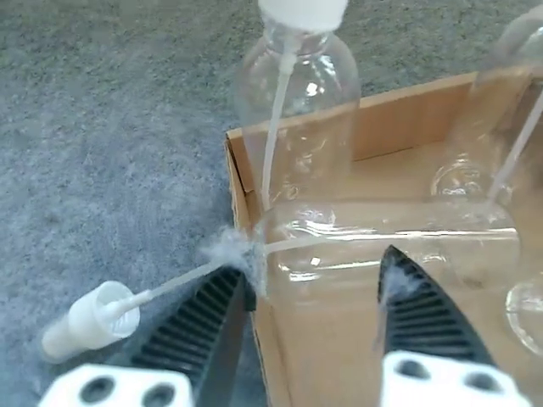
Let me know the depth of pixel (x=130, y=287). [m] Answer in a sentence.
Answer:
The depth of pixel (x=130, y=287) is 0.186 m.
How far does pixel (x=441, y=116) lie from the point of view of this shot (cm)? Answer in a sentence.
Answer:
Pixel (x=441, y=116) has a depth from the camera of 19.2 cm.
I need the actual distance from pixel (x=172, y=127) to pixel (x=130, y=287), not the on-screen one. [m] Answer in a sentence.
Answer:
Taking depth into account, pixel (x=172, y=127) and pixel (x=130, y=287) are 0.101 m apart.
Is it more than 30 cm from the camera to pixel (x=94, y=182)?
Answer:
No
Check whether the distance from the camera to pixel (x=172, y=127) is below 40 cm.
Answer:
Yes
